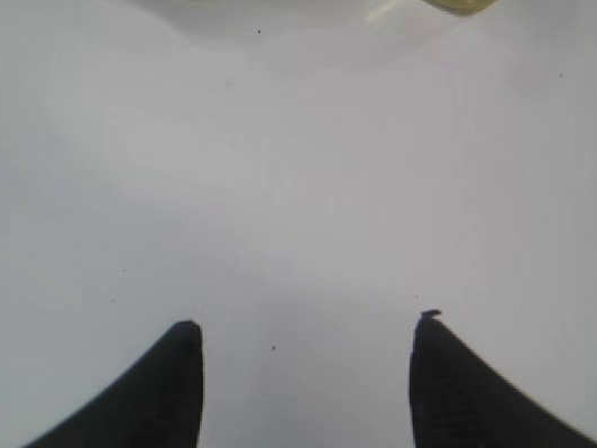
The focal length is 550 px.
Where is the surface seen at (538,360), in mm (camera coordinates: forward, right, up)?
(331, 142, -81)

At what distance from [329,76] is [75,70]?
0.135 m

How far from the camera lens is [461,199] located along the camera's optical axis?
1.057 feet

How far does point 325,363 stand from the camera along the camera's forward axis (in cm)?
31.1

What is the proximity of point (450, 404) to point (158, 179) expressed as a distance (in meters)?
0.232

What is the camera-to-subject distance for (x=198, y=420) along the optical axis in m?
0.113

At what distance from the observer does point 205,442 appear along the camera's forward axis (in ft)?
0.990

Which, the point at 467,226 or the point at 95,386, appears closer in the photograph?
the point at 95,386

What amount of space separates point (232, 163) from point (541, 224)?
18.5 centimetres

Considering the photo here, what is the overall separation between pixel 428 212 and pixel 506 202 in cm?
4.8

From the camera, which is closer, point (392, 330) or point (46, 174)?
point (46, 174)

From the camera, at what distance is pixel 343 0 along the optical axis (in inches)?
12.20

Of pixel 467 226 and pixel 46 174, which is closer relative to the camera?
pixel 46 174

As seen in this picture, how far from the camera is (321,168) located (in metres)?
0.309

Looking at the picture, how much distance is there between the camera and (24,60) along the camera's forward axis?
11.21 inches

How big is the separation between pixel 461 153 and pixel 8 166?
247mm

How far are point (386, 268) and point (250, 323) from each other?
8.3cm

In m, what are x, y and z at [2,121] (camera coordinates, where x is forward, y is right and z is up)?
(0.284, -0.151, 0.052)

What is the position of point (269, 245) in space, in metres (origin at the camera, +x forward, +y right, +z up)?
(0.305, -0.016, -0.012)

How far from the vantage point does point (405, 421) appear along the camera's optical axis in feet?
1.044

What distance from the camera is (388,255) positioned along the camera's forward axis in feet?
1.036
